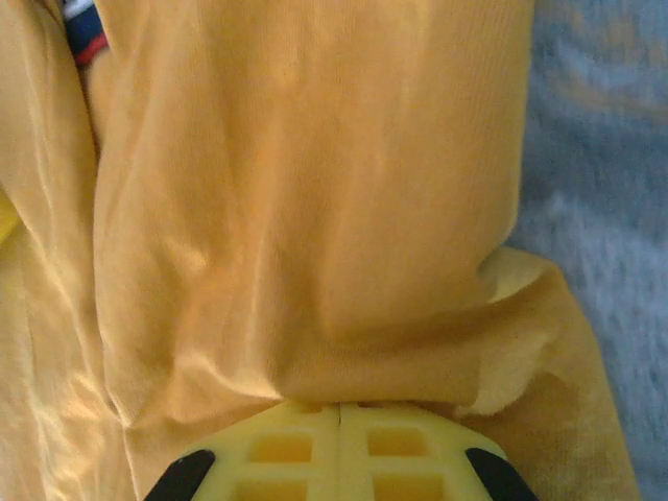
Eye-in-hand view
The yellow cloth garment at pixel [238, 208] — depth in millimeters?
Roughly 104 millimeters.
